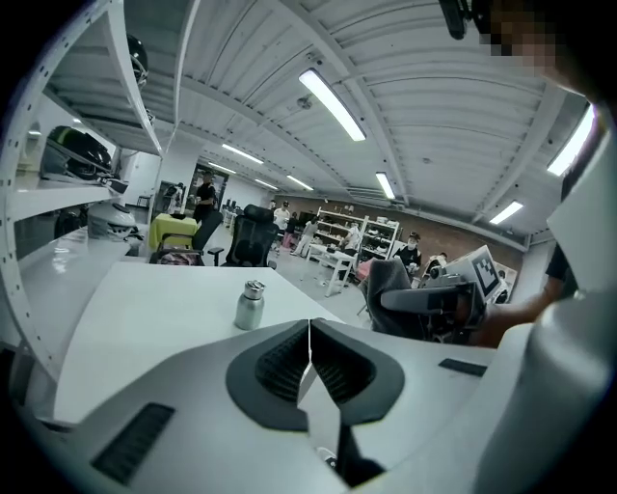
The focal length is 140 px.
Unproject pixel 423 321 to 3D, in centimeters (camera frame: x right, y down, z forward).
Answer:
(16.3, 10.3, 16.1)

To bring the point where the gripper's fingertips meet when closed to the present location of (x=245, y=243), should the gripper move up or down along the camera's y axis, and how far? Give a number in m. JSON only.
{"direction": "up", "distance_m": 0.109}

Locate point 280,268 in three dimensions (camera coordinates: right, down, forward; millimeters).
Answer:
(-645, 474, 3350)

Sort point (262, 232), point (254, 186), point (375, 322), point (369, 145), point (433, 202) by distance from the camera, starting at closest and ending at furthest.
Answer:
point (375, 322) → point (262, 232) → point (369, 145) → point (433, 202) → point (254, 186)

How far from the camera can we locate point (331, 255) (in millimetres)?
2484

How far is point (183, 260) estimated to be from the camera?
104.9 centimetres

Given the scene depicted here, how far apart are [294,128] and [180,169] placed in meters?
4.359

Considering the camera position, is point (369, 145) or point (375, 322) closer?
point (375, 322)

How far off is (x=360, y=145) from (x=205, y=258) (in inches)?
154.17

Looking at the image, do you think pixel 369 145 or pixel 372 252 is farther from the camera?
pixel 372 252

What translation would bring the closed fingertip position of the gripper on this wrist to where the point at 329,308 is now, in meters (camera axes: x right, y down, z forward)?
(0.334, 0.900, 2.101)

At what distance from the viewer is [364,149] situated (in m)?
2.494

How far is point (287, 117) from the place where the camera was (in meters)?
2.176

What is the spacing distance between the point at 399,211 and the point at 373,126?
10.770ft

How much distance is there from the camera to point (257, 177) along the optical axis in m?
5.251

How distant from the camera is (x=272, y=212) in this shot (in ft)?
5.516

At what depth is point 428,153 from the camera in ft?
5.908

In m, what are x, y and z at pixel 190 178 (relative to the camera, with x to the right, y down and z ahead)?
(-4.270, -2.571, 4.167)

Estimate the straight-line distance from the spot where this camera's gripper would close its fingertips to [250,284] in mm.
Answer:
300

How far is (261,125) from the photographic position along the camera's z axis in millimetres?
2241

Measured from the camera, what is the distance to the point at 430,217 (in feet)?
10.990

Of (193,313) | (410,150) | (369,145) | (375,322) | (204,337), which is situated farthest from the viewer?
(369,145)

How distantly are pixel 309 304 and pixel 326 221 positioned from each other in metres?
4.690

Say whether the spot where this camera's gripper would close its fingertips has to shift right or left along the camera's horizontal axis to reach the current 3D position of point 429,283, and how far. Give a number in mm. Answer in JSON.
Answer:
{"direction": "right", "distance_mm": 200}

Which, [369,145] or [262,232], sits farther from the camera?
[369,145]

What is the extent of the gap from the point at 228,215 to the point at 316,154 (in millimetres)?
4066

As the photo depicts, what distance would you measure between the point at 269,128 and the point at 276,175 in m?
2.845
